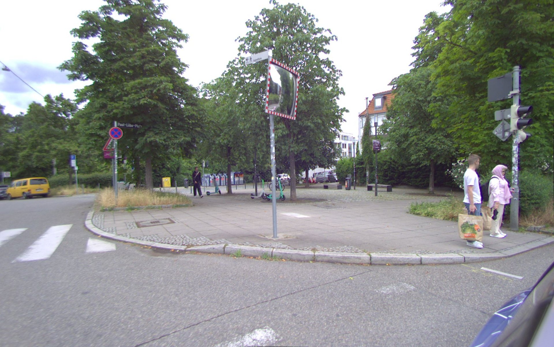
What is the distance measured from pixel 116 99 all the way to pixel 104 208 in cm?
387

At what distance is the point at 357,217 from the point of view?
8272mm

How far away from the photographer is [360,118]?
48.1 m

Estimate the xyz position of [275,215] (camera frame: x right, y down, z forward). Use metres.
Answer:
(0.05, 1.27, 8.40)

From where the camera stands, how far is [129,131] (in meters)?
11.7

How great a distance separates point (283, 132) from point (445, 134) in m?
13.9

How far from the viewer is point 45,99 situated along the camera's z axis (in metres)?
29.7

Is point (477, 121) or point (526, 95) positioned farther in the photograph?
point (477, 121)

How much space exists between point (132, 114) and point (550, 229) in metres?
13.5

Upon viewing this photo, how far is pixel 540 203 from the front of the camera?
7285 millimetres

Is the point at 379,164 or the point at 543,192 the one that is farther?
the point at 379,164

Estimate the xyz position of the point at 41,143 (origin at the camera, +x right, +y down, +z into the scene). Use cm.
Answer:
(-2310, -252, 2860)

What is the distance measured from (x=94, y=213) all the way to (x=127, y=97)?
12.5 ft

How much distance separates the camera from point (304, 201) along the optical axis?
12.2m

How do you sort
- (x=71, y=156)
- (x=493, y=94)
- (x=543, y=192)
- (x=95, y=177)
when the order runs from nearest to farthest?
(x=543, y=192), (x=493, y=94), (x=71, y=156), (x=95, y=177)

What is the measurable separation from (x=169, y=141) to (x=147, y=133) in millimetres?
784

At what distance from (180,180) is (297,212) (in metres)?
33.7

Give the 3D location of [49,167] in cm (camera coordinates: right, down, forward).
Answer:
(-3102, -40, 3964)

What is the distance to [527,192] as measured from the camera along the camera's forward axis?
7.19m

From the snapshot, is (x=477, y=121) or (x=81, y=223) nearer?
(x=81, y=223)

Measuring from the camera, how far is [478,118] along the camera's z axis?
30.2ft

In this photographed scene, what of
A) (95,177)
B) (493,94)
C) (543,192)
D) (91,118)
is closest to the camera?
(543,192)

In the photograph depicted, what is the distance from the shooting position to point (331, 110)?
1351 cm
